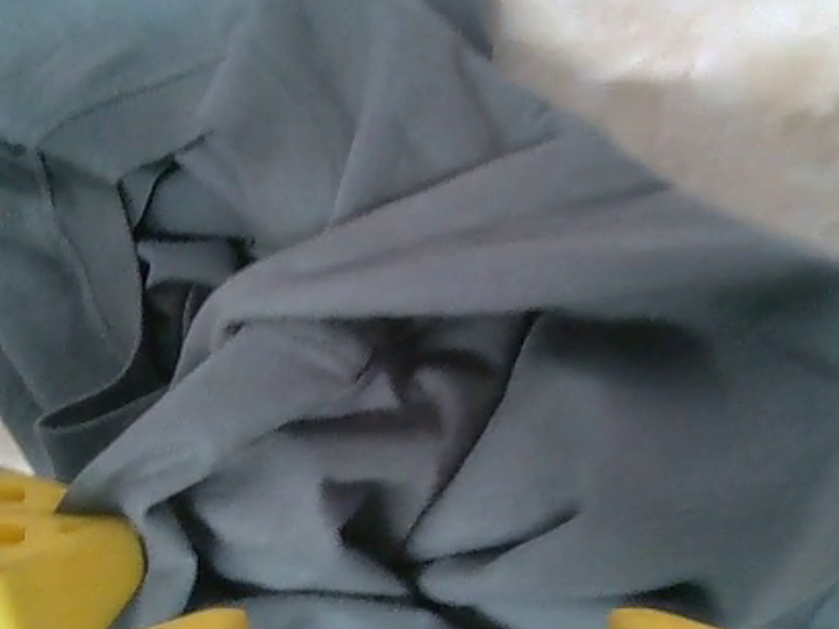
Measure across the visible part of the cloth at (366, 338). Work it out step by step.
True size ≈ 15.0 cm
Endpoints: (75, 509), (650, 173)
Size in the image = √((650 − 75)² + (509 − 173)²) = 666 px
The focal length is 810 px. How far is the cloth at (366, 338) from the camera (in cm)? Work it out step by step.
Depth = focal length × true size / size in the image = 810 × 15.0 / 666 = 18.2 cm
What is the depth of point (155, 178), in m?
0.294
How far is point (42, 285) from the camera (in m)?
0.307
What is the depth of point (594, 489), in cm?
15.6
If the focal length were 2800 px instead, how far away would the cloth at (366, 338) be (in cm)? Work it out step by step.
Depth = focal length × true size / size in the image = 2800 × 15.0 / 666 = 63.1 cm
